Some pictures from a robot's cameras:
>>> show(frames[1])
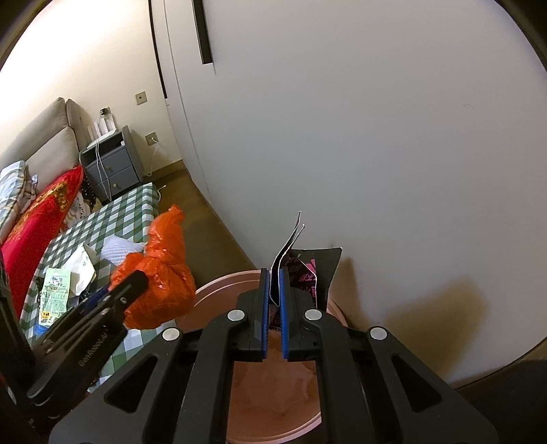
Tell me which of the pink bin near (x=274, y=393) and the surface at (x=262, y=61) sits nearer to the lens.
surface at (x=262, y=61)
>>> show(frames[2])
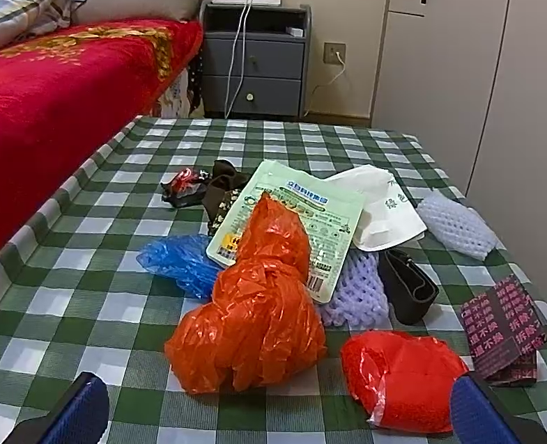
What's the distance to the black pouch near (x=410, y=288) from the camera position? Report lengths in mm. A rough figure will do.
322
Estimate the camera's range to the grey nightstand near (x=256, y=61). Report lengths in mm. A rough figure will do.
1277
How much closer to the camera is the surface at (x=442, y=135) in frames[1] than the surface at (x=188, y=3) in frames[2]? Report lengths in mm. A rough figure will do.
1144
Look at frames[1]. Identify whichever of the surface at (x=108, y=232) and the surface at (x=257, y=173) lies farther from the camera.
surface at (x=108, y=232)
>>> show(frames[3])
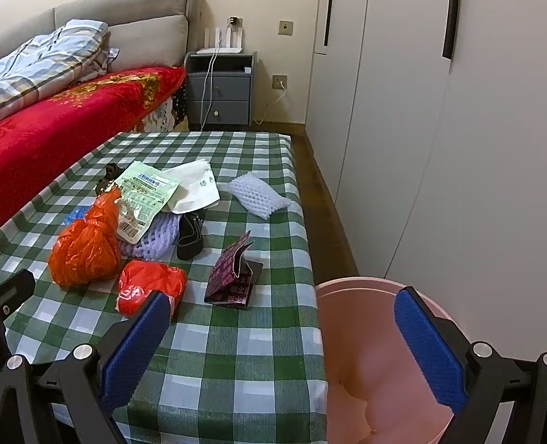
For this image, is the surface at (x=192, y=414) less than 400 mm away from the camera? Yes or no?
Yes.
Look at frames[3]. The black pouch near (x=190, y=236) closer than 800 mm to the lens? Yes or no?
Yes.
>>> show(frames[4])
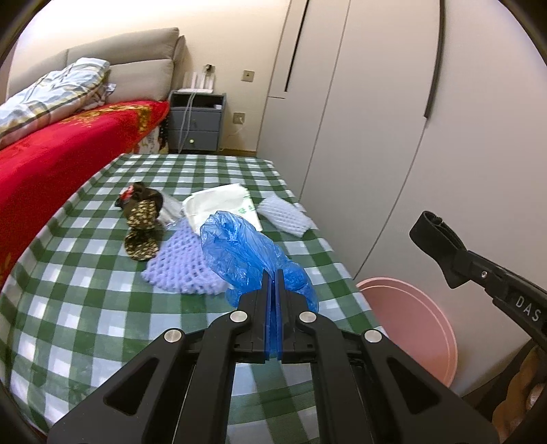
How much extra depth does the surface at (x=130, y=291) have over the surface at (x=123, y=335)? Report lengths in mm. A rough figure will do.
43
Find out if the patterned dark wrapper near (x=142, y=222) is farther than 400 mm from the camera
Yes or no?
No.
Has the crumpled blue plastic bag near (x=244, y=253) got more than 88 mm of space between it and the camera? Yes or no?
Yes.
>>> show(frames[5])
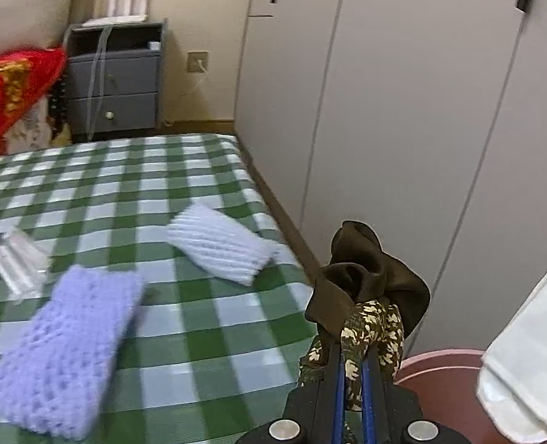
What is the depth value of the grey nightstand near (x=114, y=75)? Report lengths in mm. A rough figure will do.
1087
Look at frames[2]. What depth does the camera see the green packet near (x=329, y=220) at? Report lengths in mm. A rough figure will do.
351
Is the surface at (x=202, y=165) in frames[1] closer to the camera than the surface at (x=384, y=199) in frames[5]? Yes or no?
No.
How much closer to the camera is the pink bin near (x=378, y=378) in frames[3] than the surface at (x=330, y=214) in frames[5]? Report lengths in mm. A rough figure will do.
317
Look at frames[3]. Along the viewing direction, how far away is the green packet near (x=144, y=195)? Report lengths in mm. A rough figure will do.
367
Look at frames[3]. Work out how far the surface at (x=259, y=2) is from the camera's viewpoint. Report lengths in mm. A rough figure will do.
1256
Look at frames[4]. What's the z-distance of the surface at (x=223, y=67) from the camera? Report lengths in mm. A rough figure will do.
1186
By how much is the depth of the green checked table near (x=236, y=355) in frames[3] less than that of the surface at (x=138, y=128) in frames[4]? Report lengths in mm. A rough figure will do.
403
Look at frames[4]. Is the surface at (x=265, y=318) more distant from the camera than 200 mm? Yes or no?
No.
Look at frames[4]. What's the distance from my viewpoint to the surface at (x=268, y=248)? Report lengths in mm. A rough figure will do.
136
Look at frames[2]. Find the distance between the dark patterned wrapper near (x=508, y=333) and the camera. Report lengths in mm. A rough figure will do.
253
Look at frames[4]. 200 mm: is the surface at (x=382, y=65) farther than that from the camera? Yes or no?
Yes.
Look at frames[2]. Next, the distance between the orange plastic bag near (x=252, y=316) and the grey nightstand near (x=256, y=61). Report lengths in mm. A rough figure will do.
1200
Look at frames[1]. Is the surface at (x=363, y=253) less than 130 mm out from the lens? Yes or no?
No.
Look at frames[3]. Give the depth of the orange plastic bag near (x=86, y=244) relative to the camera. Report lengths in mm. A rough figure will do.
252
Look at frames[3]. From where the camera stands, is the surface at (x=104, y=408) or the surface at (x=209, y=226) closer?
surface at (x=104, y=408)
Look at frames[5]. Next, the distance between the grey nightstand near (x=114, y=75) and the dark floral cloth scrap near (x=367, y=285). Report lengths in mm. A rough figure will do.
1214
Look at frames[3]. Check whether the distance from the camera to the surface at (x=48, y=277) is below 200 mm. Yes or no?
No.
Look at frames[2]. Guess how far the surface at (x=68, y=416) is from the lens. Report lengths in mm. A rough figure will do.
82
